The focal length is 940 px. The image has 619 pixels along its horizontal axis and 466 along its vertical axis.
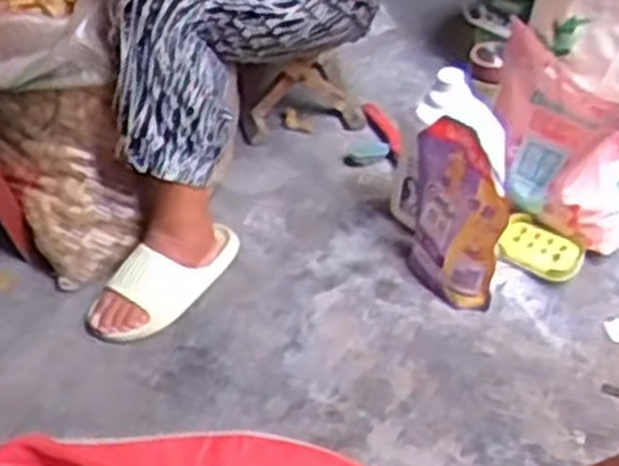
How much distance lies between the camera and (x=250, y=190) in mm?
1552

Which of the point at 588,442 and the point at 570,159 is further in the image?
the point at 570,159

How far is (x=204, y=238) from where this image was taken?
1.412 metres

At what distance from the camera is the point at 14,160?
4.530 ft

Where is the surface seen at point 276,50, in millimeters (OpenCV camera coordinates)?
(-48, -268, 1391)

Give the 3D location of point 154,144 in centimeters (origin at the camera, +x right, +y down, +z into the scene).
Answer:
(-20.7, -11.7, 125.4)

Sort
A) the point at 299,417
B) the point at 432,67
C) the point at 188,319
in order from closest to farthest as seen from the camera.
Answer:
1. the point at 299,417
2. the point at 188,319
3. the point at 432,67

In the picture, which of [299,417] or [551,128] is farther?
[551,128]

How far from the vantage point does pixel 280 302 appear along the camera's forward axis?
4.477 ft

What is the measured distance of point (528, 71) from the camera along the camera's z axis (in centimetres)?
136.5

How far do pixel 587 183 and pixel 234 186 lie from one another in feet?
1.822

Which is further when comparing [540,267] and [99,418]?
[540,267]

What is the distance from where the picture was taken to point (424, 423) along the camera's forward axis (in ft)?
3.928

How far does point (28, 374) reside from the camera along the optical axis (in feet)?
4.232

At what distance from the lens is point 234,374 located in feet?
4.163

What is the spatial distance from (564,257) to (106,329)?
0.681 meters

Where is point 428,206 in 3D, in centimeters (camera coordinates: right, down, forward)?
(16.8, -3.7, 133.4)

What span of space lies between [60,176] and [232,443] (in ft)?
1.549

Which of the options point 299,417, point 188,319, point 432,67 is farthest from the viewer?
point 432,67

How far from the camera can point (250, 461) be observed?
1166 mm

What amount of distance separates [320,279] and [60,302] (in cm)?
38.3

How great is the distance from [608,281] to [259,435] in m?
0.608

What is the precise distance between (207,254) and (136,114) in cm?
26.7
